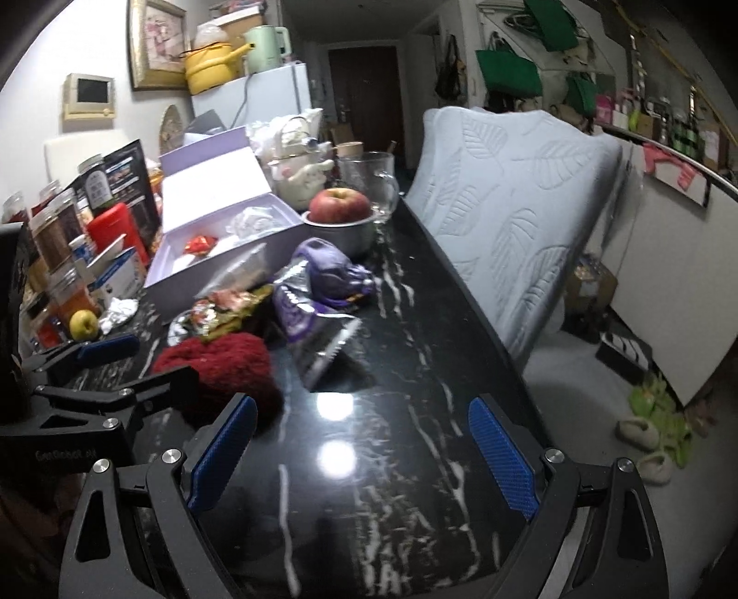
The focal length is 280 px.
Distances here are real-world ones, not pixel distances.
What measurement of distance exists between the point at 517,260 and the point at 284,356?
33.2 centimetres

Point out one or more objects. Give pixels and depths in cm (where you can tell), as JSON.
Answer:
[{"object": "grey leaf-pattern cushion", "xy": [521, 202], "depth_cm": 35.3}, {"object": "glass mug", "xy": [371, 180]}]

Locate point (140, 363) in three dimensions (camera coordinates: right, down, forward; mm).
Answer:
(-260, 58, 253)

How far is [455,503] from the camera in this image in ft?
0.45

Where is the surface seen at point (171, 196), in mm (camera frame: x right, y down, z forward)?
(-407, -251, 465)

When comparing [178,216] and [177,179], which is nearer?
[178,216]

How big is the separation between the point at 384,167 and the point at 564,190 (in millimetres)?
260

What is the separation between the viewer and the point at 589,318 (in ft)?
3.72

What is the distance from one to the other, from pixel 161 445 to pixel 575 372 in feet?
4.61

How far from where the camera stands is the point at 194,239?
42.6 cm

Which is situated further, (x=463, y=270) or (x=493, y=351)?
(x=463, y=270)

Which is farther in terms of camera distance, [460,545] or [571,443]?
[571,443]

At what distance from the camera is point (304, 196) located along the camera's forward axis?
0.51m

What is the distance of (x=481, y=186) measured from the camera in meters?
0.44

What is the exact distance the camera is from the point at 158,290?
0.916 ft

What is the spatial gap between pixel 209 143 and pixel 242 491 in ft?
2.29

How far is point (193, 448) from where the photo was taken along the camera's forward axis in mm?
72

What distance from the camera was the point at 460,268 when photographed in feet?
1.58
